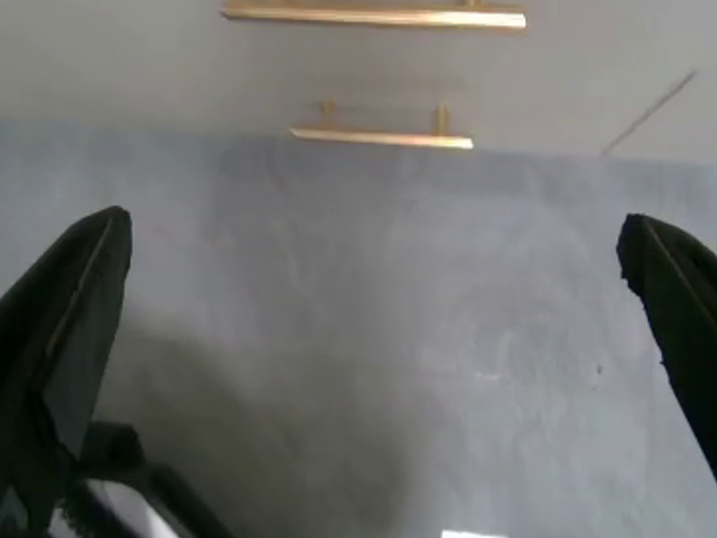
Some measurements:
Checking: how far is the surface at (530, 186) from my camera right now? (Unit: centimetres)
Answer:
About 71.4 cm
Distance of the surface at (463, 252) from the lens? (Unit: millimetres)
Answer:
About 711 mm
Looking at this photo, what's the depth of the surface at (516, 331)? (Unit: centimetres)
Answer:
About 69.4 cm
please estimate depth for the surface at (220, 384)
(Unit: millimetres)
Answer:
About 718 mm
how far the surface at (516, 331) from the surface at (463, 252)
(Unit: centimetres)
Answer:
About 10.1 cm
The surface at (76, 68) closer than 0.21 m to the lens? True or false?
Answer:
False
